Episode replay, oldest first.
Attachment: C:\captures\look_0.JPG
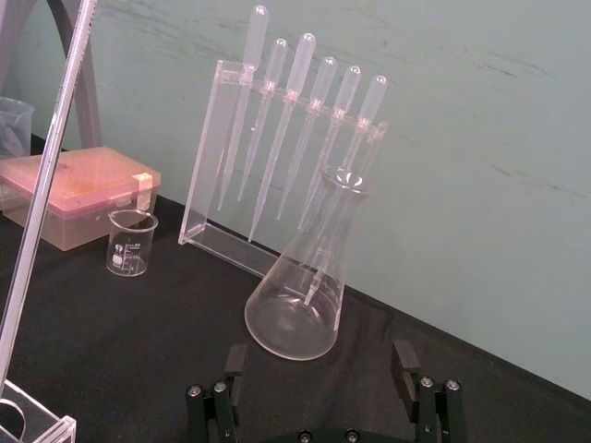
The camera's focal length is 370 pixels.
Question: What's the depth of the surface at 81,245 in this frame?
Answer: 34.0cm

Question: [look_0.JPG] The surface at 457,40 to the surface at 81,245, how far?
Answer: 55.8cm

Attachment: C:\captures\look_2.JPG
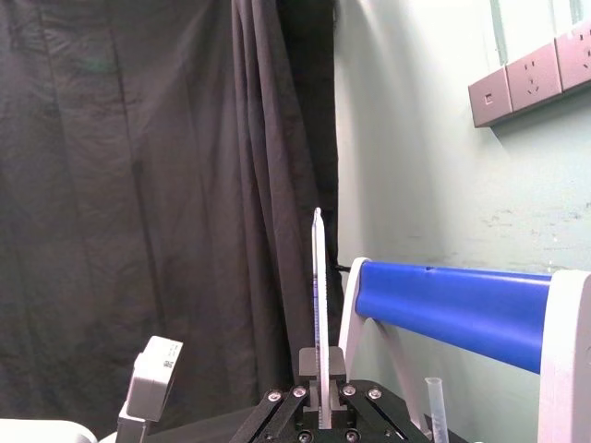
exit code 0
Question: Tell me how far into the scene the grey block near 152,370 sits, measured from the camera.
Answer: 23.4cm

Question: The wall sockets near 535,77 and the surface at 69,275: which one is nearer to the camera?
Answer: the wall sockets near 535,77

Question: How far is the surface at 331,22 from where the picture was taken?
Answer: 120.1cm

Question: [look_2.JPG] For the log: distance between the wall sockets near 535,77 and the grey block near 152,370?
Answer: 68.3cm

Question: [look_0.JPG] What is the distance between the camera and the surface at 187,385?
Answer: 25.0cm

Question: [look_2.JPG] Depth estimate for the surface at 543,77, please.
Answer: 57.3cm

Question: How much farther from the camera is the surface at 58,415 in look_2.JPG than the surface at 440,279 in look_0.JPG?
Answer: 41.6cm

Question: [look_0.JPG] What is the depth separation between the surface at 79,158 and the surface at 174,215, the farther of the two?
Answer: 7.0cm

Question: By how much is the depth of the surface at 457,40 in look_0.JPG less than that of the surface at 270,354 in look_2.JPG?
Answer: 45.5cm

